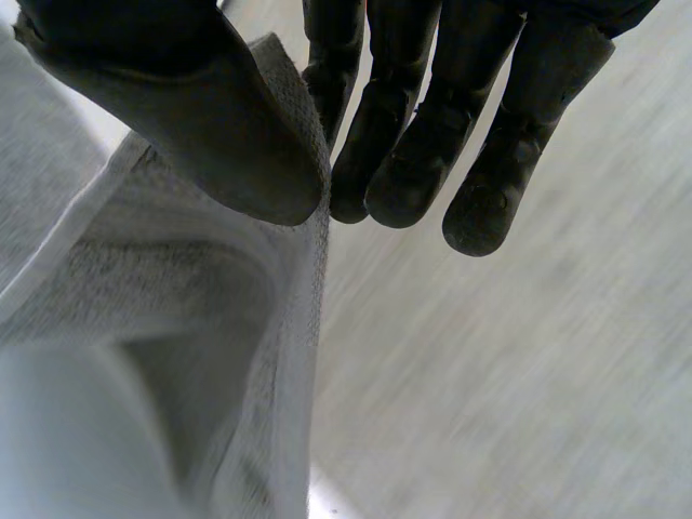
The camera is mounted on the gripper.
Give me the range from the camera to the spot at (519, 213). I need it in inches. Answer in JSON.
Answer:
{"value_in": 19.3}
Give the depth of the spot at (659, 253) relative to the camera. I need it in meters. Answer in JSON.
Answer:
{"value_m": 0.420}
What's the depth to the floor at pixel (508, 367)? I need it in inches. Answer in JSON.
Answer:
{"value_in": 18.3}
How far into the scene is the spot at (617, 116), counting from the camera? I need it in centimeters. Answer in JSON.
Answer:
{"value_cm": 46.0}
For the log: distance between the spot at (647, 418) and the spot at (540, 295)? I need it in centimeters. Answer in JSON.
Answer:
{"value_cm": 14.8}
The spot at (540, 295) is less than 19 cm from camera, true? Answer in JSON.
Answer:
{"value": false}
